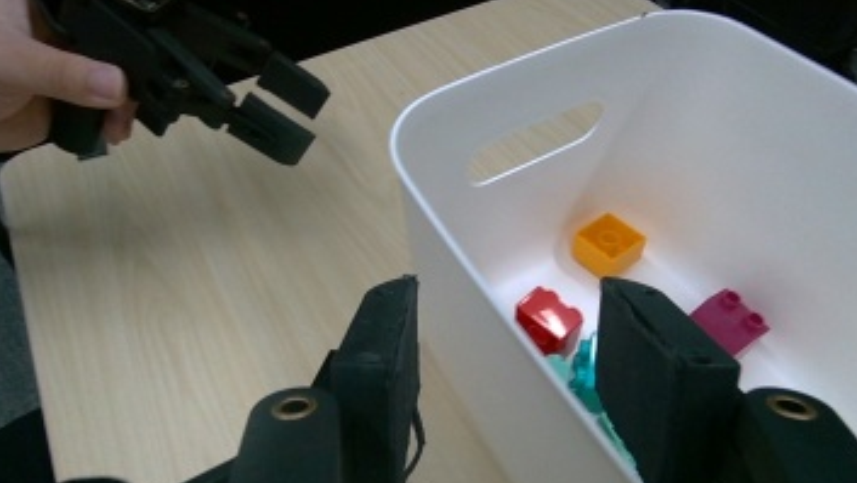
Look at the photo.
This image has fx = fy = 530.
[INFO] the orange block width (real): 0.038 metres.
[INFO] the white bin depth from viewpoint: 0.250 metres.
